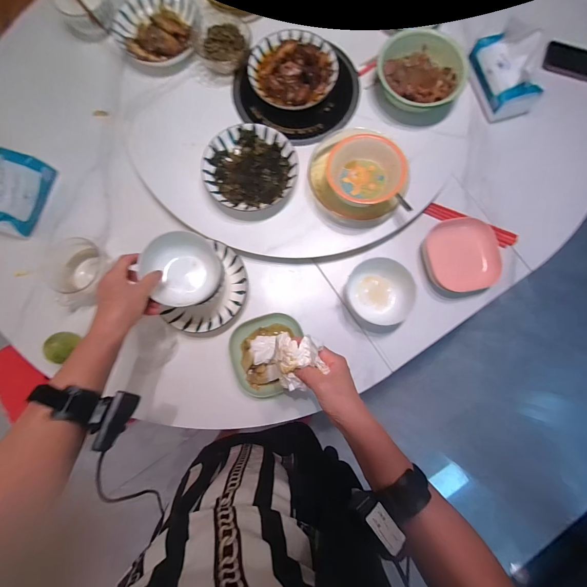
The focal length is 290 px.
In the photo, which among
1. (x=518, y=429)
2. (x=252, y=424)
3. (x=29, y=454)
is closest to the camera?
(x=29, y=454)

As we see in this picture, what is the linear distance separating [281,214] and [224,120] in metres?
0.245

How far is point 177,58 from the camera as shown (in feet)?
2.028

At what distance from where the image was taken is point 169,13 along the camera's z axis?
639mm

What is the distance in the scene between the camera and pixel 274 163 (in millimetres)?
561

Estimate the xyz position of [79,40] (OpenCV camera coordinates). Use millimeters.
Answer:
(-506, -599, 684)

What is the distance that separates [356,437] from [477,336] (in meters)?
1.375

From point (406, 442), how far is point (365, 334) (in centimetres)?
109.2

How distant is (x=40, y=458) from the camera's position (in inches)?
12.15

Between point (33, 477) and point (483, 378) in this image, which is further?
point (483, 378)

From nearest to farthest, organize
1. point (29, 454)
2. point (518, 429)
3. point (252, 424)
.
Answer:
point (29, 454) → point (252, 424) → point (518, 429)

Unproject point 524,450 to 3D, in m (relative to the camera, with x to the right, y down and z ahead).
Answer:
(1.148, 0.782, 1.438)

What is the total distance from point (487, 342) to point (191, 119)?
62.26 inches

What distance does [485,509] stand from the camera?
4.216 ft

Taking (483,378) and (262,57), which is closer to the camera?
(262,57)

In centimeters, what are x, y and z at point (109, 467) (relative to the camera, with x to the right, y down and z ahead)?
(-73.2, 69.3, 115.0)

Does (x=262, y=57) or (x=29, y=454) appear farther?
(x=262, y=57)

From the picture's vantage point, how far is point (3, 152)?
567 millimetres

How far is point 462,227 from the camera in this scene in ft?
1.847

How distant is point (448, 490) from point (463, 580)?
1.280 meters

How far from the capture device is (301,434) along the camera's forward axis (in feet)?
2.732

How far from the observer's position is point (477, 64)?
633 millimetres

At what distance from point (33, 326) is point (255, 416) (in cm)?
48.0
